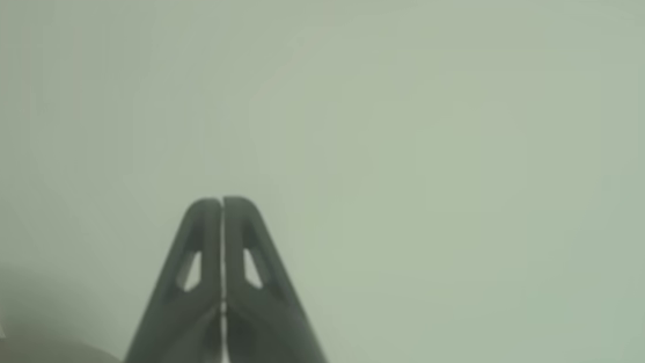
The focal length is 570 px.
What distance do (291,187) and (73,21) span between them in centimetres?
34.0

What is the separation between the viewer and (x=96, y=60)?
640 millimetres

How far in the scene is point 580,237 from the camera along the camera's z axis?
2.678ft

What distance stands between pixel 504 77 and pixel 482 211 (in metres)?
0.19

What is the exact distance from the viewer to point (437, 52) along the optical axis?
0.67 metres

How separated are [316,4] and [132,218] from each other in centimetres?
38.3

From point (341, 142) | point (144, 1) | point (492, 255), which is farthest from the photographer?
point (492, 255)

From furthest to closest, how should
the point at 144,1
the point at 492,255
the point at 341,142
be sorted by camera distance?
the point at 492,255 > the point at 341,142 > the point at 144,1

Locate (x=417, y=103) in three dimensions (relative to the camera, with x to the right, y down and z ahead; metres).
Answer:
(0.112, -0.094, 0.702)

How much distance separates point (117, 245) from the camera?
789 millimetres

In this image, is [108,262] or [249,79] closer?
[249,79]

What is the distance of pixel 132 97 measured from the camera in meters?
0.67

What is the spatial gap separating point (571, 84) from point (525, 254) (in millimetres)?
249

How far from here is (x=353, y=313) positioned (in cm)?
88.1

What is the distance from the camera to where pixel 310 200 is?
2.514 feet

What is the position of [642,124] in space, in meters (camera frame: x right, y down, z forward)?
(0.381, -0.069, 0.737)

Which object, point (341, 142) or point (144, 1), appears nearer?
point (144, 1)

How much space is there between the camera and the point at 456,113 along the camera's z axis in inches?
28.04

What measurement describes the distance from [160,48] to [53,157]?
8.55 inches

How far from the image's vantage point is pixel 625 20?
0.67m

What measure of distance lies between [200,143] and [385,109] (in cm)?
23.1

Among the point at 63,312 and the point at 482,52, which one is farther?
the point at 63,312

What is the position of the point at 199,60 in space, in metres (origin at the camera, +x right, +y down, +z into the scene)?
(-0.142, -0.143, 0.651)
